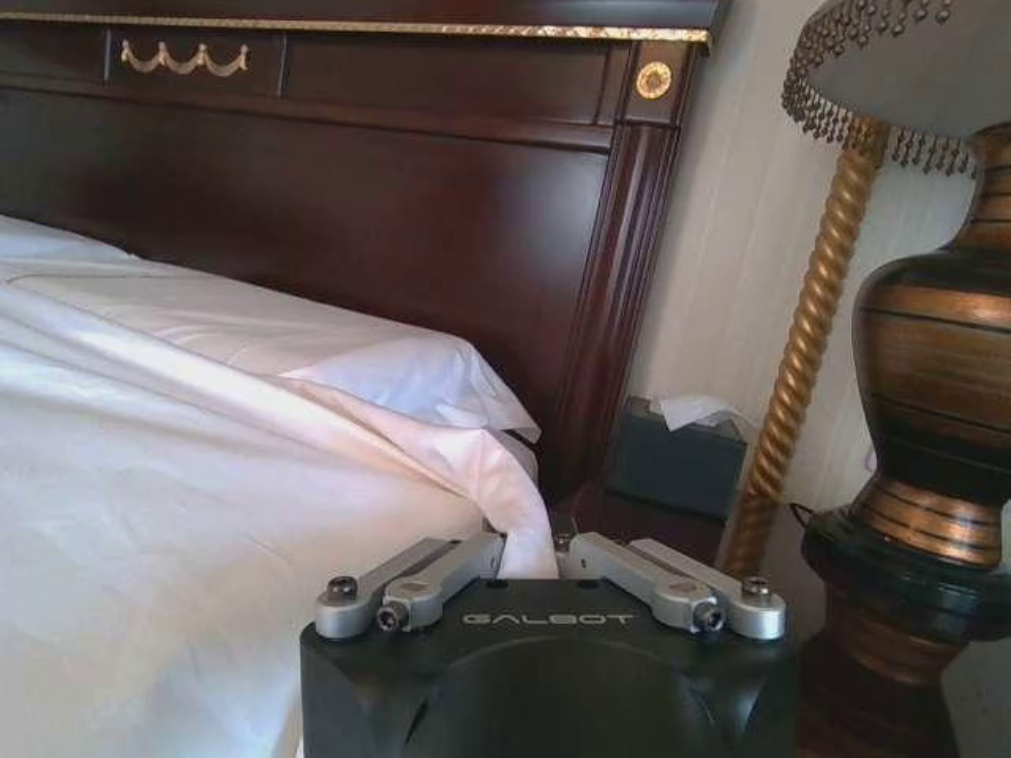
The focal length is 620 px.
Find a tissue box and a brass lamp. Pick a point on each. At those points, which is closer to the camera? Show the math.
Tissue box: pixel (686, 469), depth ≈ 58.4 cm
Brass lamp: pixel (901, 79), depth ≈ 50.8 cm
Comparison: 50.8 < 58.4
Answer: brass lamp
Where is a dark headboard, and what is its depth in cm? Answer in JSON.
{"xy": [451, 166], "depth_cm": 94.1}
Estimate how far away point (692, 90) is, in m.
0.773
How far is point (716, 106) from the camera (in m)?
0.804
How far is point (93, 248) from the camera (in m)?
1.162
